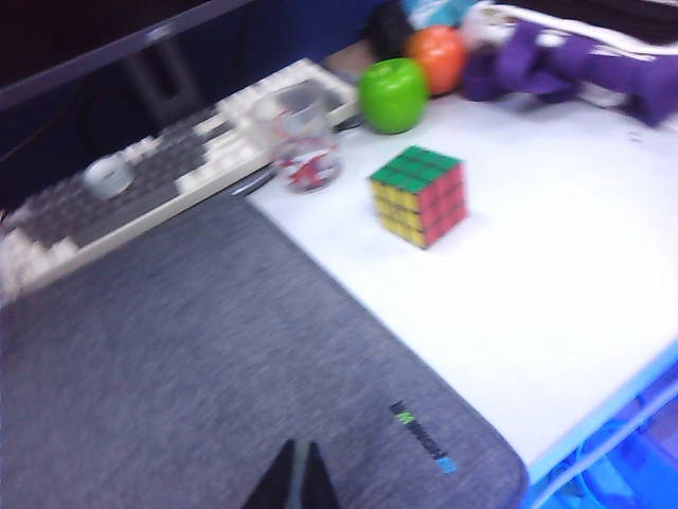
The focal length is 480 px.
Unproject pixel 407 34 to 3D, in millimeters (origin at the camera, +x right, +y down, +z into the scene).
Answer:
(74, -277, 604)

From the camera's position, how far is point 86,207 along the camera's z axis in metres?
0.522

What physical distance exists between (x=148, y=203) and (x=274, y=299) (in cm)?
22.6

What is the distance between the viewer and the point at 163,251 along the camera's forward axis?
0.461 meters

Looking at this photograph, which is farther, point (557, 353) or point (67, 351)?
point (67, 351)

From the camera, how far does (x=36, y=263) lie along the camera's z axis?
18.92 inches

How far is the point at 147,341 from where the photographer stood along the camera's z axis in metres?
0.374

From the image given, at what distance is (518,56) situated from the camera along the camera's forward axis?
0.492 m

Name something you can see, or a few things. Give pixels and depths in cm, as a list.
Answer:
- cube (418, 195): 37.3 cm

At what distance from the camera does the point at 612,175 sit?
16.38 inches

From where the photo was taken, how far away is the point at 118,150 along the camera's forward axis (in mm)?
634

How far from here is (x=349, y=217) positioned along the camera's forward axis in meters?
0.467

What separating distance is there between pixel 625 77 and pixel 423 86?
0.648 ft

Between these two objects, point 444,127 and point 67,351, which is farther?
point 444,127

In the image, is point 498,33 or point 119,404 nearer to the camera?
point 119,404

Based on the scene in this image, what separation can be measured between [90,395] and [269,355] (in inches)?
5.33

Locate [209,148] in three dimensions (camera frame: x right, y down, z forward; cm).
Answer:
(-16.1, -12.4, 55.8)

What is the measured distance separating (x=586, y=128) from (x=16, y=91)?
20.96 inches
